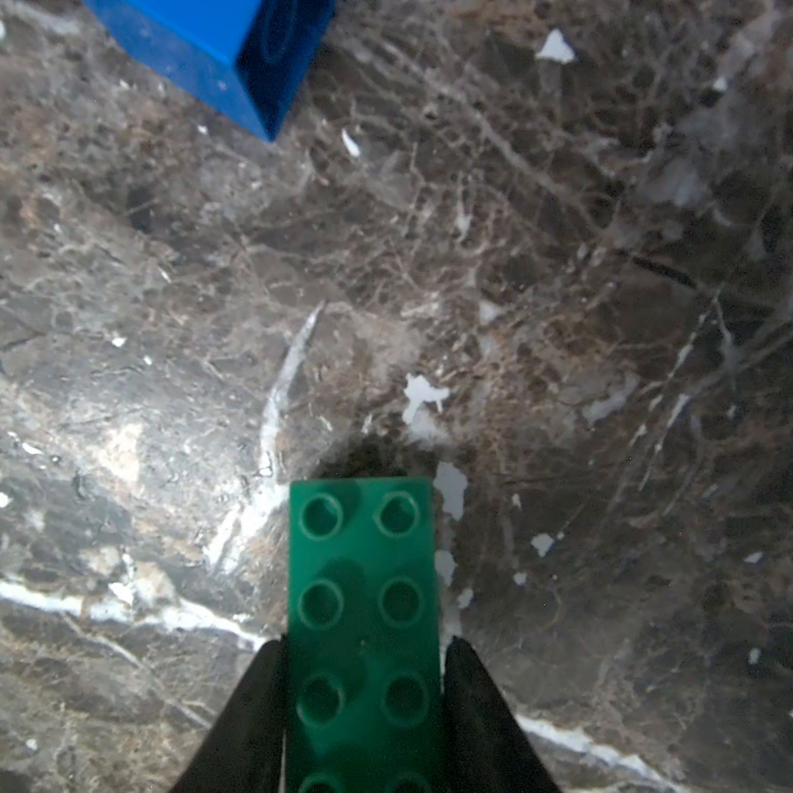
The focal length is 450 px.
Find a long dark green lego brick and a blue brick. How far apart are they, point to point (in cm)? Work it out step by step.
Long dark green lego brick: at (363, 662), depth: about 8.6 cm
Blue brick: at (231, 51), depth: about 7.4 cm
Offset across the image: about 10.4 cm
Depth offset = 8.6 - 7.4 = 1.2 cm
Straight-line distance = sqrt(offset across the image^2 + depth offset^2) = sqrt(10.4^2 + 1.2^2) = 10.5 cm
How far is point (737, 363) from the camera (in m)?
0.11
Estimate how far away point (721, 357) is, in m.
0.11
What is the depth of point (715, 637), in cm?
12.3
